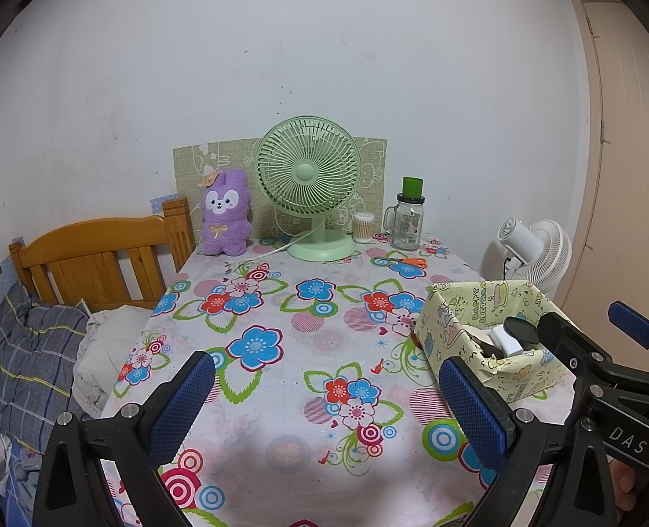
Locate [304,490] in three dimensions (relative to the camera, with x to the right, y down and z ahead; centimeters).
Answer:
(-1.9, 21.4, 18.9)

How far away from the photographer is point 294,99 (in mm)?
618

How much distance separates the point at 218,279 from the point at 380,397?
1.359ft

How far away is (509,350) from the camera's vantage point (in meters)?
0.282

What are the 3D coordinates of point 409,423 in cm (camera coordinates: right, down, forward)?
(9.7, 18.1, 25.8)

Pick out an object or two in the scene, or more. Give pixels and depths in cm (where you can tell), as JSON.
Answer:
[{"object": "wooden bed", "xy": [89, 255]}, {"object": "cotton-swab jar", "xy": [363, 227], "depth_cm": 72.0}, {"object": "purple plush", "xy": [226, 211], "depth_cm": 62.8}, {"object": "white floor fan", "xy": [534, 251], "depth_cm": 69.5}, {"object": "green desk fan", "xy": [309, 189], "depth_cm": 52.0}]

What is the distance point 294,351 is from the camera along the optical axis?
0.370 m

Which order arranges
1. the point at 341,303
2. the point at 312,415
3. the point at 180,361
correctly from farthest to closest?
1. the point at 341,303
2. the point at 180,361
3. the point at 312,415

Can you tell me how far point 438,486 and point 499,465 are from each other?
0.715 ft

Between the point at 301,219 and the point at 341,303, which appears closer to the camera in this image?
the point at 341,303

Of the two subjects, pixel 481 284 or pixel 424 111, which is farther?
pixel 424 111

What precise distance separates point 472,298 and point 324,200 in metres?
0.339

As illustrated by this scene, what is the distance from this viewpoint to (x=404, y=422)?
26.0 centimetres

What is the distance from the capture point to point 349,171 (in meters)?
0.514

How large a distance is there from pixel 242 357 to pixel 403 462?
0.254 metres

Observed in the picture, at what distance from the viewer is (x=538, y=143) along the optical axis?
0.725 m

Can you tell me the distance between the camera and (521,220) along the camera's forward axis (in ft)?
2.686

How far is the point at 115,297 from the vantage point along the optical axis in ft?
2.419
